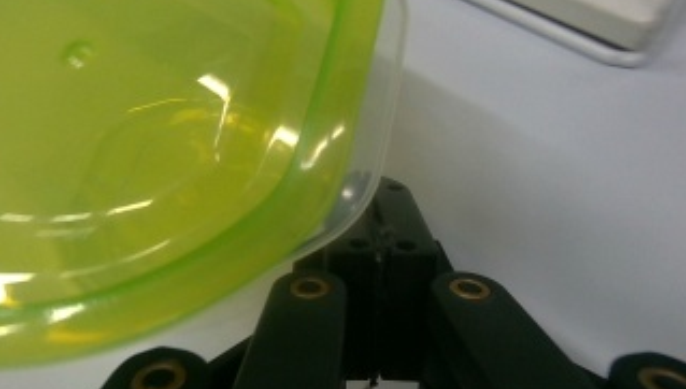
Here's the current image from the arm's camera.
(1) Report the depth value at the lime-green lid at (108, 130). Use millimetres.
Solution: Around 136 mm.
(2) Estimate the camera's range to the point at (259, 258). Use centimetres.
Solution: Around 10.8 cm.
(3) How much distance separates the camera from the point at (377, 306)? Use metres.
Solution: Around 0.080 m.
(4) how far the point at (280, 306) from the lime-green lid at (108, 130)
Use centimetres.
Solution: Around 9.8 cm.
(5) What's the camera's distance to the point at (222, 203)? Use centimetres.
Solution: Around 11.7 cm.
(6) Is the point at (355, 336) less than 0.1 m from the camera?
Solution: Yep.
